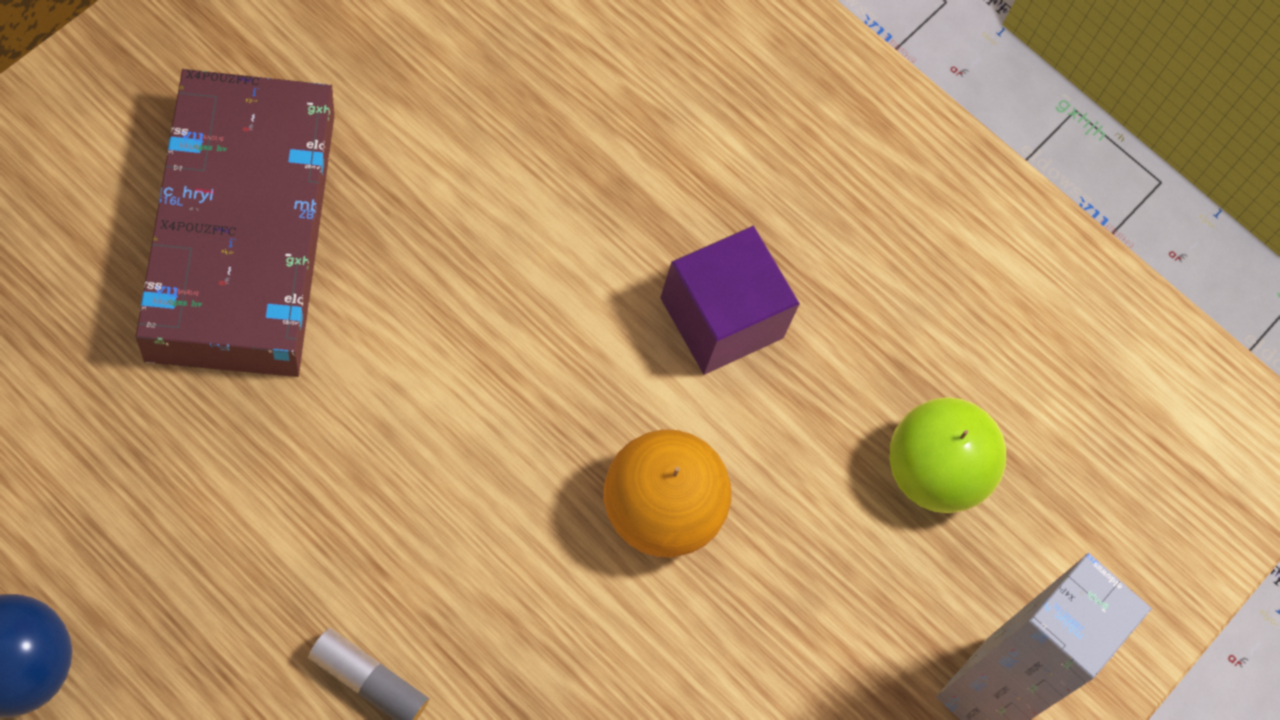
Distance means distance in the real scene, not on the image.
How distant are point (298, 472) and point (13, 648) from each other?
197 millimetres

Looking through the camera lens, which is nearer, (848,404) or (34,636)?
(34,636)

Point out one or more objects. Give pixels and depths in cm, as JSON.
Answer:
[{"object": "block", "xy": [728, 299], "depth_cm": 113.8}, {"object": "battery", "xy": [367, 677], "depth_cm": 106.7}]

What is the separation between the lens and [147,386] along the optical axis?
1.138 m

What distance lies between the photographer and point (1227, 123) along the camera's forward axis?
7.189 ft

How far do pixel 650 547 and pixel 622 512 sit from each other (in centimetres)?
2.6

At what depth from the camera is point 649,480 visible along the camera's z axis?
3.544ft

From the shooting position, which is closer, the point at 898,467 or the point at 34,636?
the point at 34,636

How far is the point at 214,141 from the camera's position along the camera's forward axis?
115.7cm

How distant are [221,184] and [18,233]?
0.434 ft

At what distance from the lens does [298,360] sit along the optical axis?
113.7cm

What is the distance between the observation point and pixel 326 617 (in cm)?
109.8

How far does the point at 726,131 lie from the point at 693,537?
0.298m

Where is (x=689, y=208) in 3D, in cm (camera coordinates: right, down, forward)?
(3.2, -9.7, 122.2)

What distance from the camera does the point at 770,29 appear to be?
4.197ft

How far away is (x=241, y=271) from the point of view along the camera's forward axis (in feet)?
3.699

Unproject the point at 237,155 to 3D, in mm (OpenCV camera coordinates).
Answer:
(-244, -124, 1155)

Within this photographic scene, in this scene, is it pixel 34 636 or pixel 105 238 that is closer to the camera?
pixel 34 636
